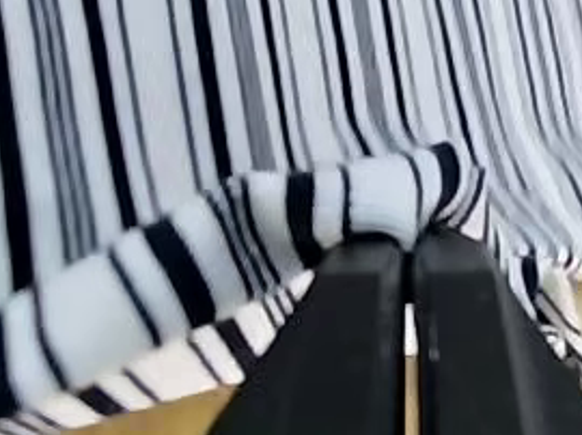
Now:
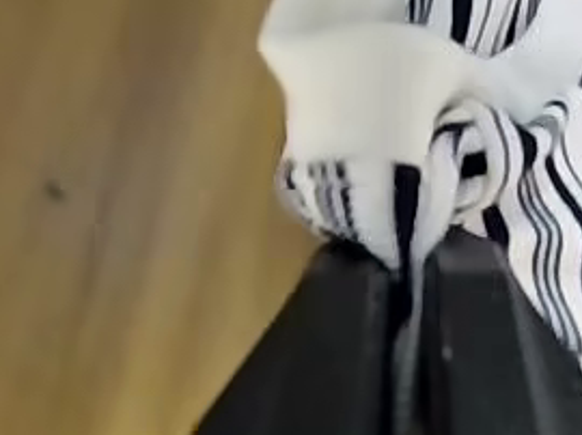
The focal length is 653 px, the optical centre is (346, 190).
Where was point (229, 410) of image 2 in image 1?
on the gripper
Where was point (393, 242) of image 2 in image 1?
moved
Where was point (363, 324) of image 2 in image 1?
on the gripper
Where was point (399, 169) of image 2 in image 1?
moved
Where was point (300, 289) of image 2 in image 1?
on the gripper
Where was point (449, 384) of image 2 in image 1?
on the gripper
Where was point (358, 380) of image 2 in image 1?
on the gripper
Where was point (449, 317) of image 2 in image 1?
on the gripper
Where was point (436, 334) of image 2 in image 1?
on the gripper
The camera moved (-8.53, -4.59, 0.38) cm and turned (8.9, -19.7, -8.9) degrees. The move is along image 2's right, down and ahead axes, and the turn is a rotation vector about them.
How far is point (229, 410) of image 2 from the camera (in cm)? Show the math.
Match in image 1: it moves with the camera, so can't triangulate
Depth by eye ≈ 6.3 cm
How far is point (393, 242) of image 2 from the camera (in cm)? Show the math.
Match in image 1: it moved, so can't triangulate
Depth by eye ≈ 8.3 cm
